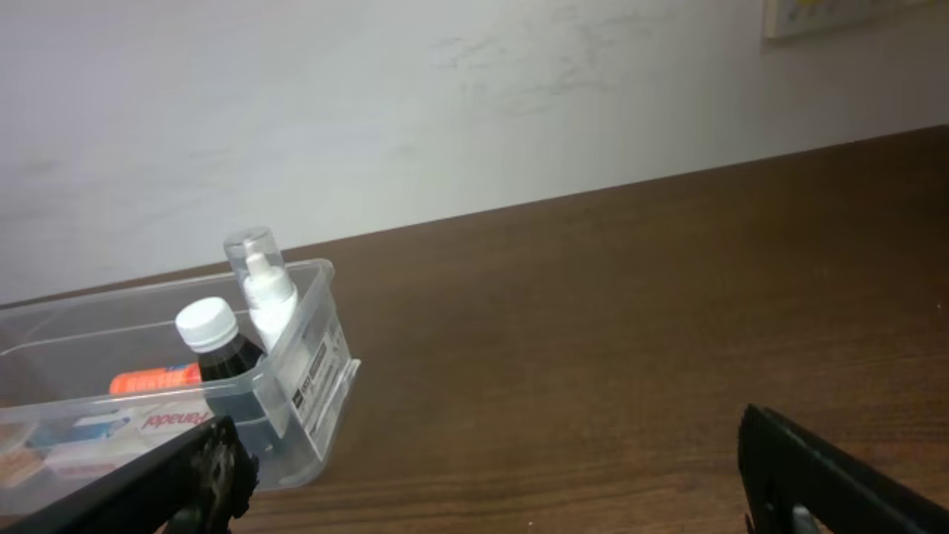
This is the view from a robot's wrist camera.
Q: The box at 77,340 within 60cm of the fingers' ends? True or false?
A: True.
Q: Give the along-axis distance from the fingertip plane to the white ribbed cap at 205,321.
A: Approximately 17.6cm.
